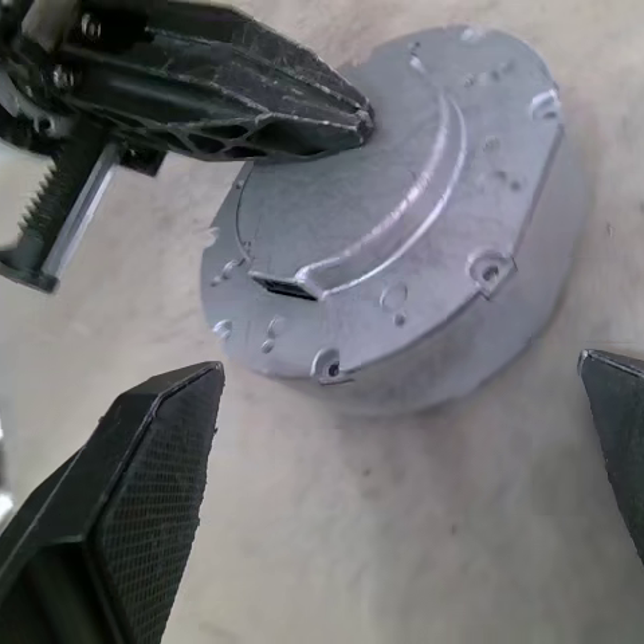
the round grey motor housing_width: 7.9 cm
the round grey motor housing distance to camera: 10.2 cm
